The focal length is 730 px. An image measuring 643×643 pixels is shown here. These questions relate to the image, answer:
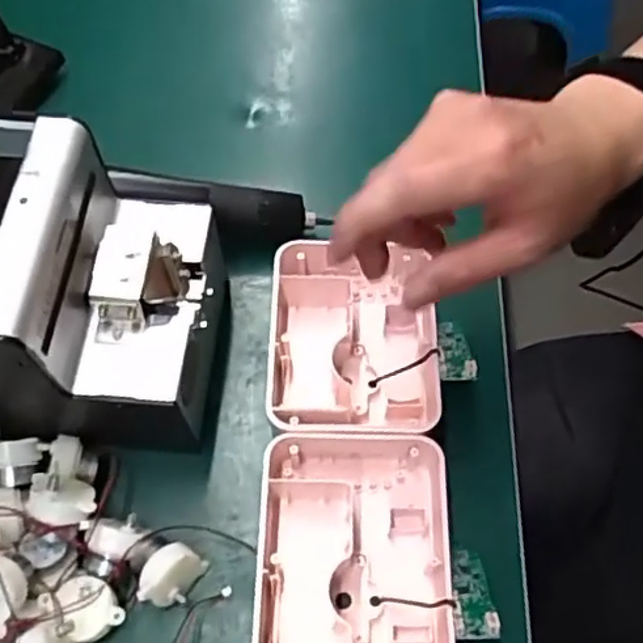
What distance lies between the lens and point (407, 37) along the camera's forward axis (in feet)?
2.850

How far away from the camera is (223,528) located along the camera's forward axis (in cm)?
41.9

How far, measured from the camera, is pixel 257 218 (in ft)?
1.589

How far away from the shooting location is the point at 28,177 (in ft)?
1.162

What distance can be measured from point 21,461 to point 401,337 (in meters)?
0.234

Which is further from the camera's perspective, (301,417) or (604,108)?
(301,417)

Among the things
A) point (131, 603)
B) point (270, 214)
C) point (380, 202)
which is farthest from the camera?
point (270, 214)

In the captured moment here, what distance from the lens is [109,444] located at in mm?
435

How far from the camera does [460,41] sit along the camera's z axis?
36.41 inches

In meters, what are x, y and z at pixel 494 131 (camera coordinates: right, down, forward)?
(0.072, -0.079, 0.301)

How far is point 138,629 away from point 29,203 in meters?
0.227

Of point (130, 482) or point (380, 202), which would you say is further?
point (130, 482)

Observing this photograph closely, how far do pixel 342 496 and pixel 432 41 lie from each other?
65.6 centimetres

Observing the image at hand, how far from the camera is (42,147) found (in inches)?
14.28

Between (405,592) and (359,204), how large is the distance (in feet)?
0.713

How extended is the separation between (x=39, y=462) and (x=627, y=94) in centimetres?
36.7

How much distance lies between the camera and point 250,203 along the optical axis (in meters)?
0.482

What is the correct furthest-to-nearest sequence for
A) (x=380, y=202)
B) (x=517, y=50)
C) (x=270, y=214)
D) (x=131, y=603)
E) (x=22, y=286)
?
(x=517, y=50) → (x=270, y=214) → (x=131, y=603) → (x=22, y=286) → (x=380, y=202)

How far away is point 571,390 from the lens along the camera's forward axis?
1.783ft

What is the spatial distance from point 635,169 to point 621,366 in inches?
9.55

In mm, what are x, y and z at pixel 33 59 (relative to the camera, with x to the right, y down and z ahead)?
(-211, -193, 550)

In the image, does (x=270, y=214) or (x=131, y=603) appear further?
(x=270, y=214)

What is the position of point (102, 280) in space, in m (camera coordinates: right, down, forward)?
(-0.111, -0.021, 0.377)
